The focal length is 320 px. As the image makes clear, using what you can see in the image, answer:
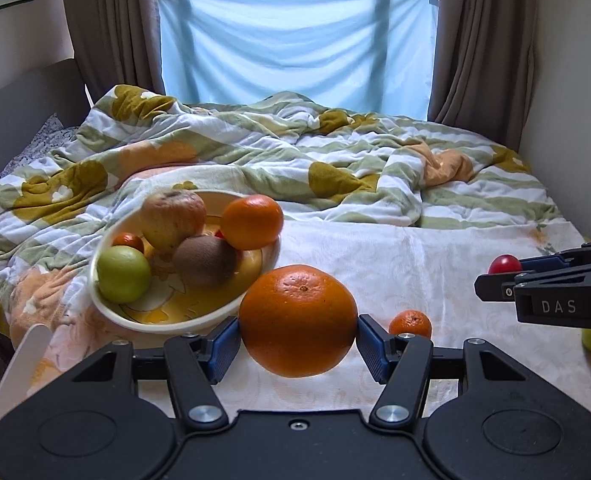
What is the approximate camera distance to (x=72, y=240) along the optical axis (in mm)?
631

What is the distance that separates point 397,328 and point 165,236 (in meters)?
0.223

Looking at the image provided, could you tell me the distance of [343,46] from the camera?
1.225 metres

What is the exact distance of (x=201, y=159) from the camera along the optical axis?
0.848 metres

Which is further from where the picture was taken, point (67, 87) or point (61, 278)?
point (67, 87)

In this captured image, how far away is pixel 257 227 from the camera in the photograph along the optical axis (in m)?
0.265

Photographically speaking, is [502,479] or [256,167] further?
[256,167]

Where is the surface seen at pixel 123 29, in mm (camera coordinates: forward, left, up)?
(1012, 754, 931)

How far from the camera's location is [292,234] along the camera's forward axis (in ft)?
1.153

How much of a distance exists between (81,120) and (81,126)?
1.655 ft

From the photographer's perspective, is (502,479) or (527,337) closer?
(502,479)

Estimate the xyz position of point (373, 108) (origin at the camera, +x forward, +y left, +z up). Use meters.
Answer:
(1.398, -0.373, 0.631)

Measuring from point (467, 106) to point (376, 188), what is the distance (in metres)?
0.857

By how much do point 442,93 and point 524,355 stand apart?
1298 mm

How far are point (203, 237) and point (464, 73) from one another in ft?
4.271

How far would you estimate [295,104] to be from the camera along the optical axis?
44.22 inches

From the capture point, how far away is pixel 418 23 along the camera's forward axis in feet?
3.614

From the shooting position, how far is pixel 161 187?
700 mm

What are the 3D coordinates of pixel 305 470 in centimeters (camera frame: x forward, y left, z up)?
(4.5, -0.2, -4.1)

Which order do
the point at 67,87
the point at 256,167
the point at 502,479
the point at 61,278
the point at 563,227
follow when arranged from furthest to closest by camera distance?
1. the point at 67,87
2. the point at 256,167
3. the point at 61,278
4. the point at 563,227
5. the point at 502,479

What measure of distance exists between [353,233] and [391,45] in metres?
1.266

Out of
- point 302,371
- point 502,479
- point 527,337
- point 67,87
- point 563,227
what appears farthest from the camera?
point 67,87

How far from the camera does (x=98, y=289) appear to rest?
24.8 centimetres
